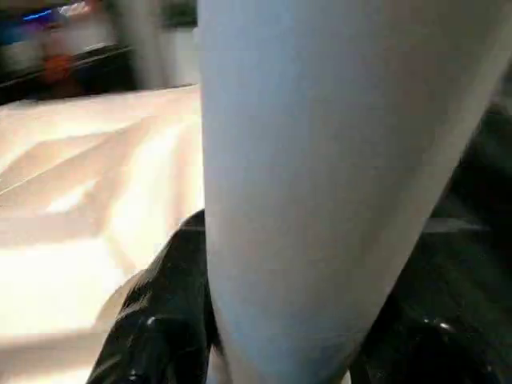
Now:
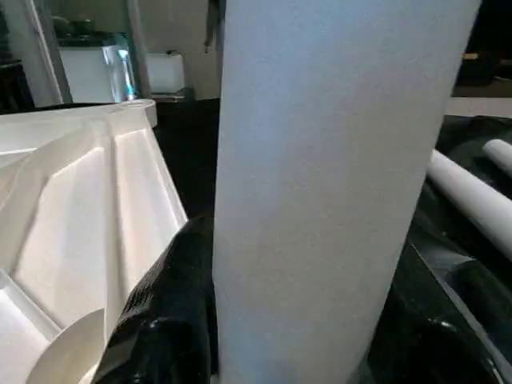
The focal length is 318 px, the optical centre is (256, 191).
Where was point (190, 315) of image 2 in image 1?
on the gripper
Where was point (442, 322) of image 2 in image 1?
on the gripper
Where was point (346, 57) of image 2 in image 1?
out of view
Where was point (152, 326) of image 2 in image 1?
on the gripper
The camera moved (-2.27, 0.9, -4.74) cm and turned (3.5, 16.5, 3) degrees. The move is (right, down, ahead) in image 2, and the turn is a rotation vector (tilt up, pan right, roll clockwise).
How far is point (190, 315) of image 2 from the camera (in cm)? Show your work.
Same point in image 1: it moves with the camera, so can't triangulate
Depth by eye ≈ 6.1 cm
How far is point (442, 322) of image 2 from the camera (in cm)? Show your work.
Same point in image 1: it moves with the camera, so can't triangulate
Depth by eye ≈ 6.0 cm
